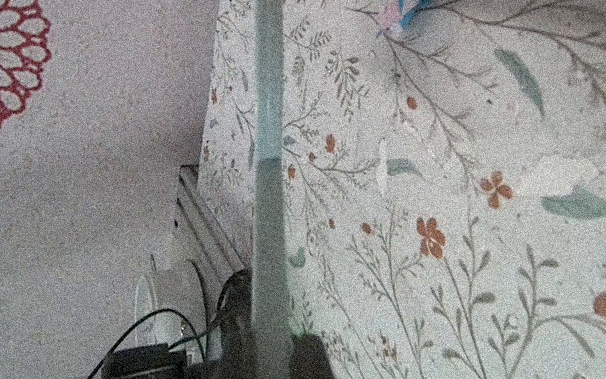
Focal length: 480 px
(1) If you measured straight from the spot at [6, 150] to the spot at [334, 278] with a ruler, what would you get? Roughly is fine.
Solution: 414 mm
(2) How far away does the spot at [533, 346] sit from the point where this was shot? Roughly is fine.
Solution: 207 mm
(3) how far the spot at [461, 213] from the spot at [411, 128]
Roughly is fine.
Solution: 49 mm
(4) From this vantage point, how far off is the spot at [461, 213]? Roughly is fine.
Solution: 231 mm
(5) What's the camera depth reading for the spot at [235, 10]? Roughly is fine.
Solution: 458 mm
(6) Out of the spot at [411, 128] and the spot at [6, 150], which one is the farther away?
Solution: The spot at [6, 150]
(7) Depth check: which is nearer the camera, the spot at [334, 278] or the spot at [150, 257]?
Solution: The spot at [334, 278]
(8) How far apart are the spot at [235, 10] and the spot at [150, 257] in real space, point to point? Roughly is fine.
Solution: 352 mm
